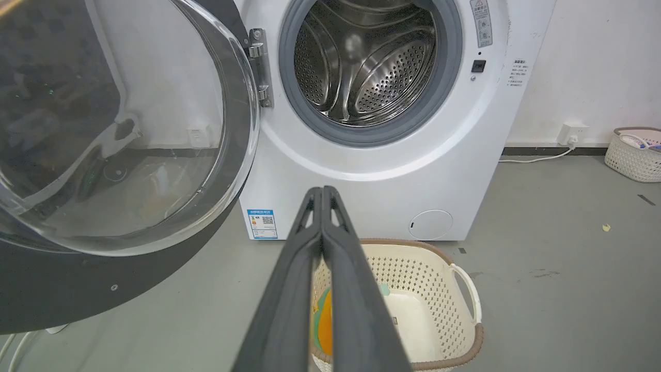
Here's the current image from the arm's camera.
Measured from the camera, the farther of pixel [84, 351] and pixel [194, 264] is pixel [194, 264].
From pixel [84, 73] to pixel [334, 173] it is 44.8cm.
Looking at pixel [77, 103] and pixel [253, 56], what sits nearer the lens is pixel [77, 103].
In this image, the depth of pixel [84, 73] is roughly 22.1cm.
The scene depth at pixel [92, 352] is 50.1cm.
The actual distance between pixel [84, 351] and pixel [253, 56] is close to 70.6cm.
The distance between the lens and pixel [334, 173] is 59.0cm.
Straight-line distance, pixel [77, 103] to pixel [194, 264]: 57.4cm.
